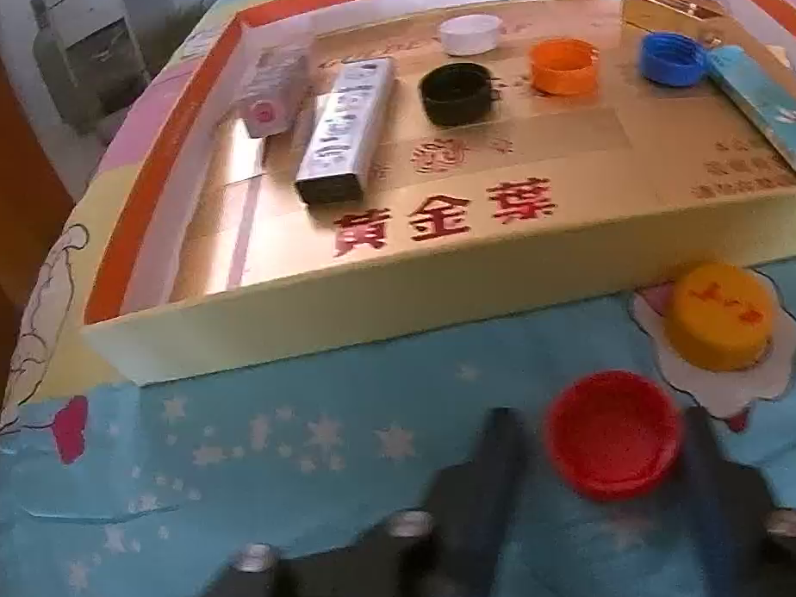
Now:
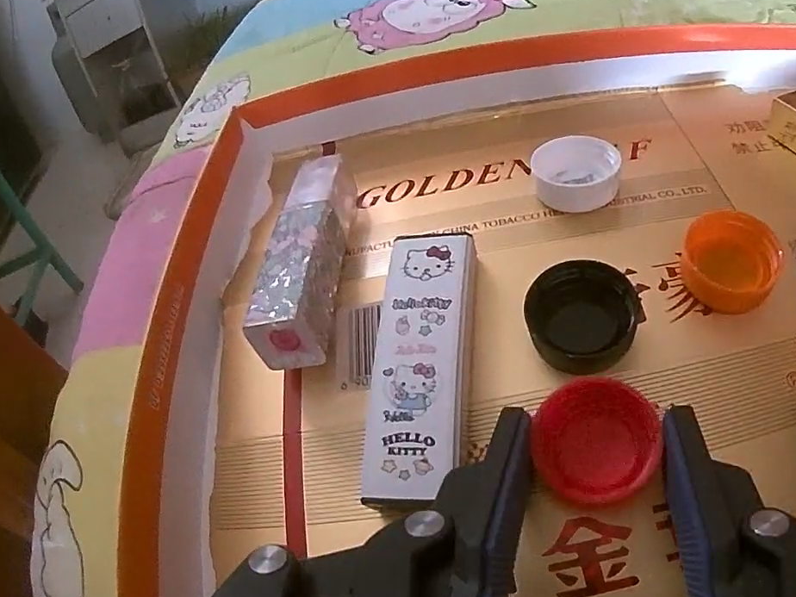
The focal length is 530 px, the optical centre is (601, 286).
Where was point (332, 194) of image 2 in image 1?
[306, 48]
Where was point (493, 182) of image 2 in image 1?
[415, 48]
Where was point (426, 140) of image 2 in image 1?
[373, 32]
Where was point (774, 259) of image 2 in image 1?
[594, 62]
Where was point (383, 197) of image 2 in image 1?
[339, 61]
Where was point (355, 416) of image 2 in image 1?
[301, 160]
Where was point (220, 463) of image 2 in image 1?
[201, 203]
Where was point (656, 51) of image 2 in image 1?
out of view
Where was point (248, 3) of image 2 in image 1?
out of view
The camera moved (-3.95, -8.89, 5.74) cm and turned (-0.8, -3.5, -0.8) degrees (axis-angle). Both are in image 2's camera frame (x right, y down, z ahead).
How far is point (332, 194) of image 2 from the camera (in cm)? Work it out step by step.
Same point in image 1: (306, 48)
Lens distortion: too large to triangulate
Depth ≈ 15.7 cm
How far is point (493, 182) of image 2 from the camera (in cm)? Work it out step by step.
Same point in image 1: (415, 48)
Lens distortion: too large to triangulate
Depth ≈ 18.6 cm
